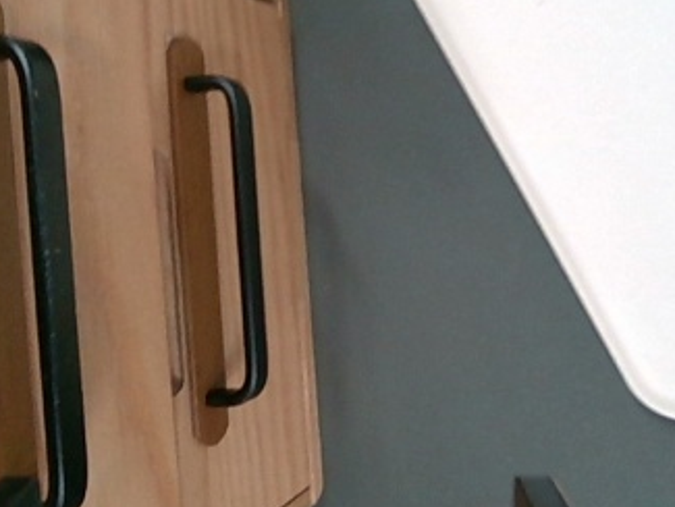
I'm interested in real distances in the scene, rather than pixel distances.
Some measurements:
Straight-line distance, the spot at (177,71) to the spot at (316,158): 0.15 m.
The spot at (298,244) and the spot at (584,179) sit about 0.18 m from each other.
When the spot at (316,158) and the spot at (82,177) are compared by camera distance, the farther is the spot at (316,158).
Comparing the spot at (177,71) and the spot at (264,96), the smaller distance from the camera belongs to the spot at (177,71).
The distance between the camera and the spot at (298,244) comes out to 0.52 m.
The vector from the spot at (264,96) to the spot at (82,177) has a length of 0.18 m.
The estimated depth of the spot at (584,179) from the camera is 0.46 m.
The spot at (196,439) lies at roughly 0.41 m from the camera.
